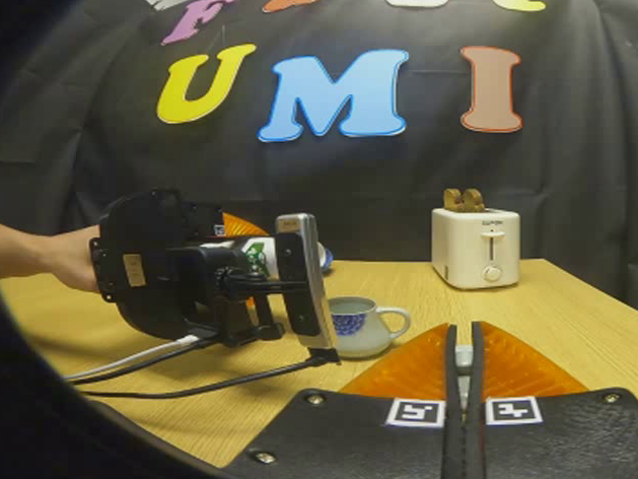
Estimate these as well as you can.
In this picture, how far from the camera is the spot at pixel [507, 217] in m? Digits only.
0.422
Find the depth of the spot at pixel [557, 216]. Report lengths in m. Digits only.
0.563
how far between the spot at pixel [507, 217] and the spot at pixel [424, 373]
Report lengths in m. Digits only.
0.435
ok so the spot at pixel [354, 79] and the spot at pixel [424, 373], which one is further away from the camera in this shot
spot at pixel [354, 79]
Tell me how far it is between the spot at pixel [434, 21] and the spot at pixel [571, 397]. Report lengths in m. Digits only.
0.882
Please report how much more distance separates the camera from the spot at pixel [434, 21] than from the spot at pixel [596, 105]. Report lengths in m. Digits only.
0.126
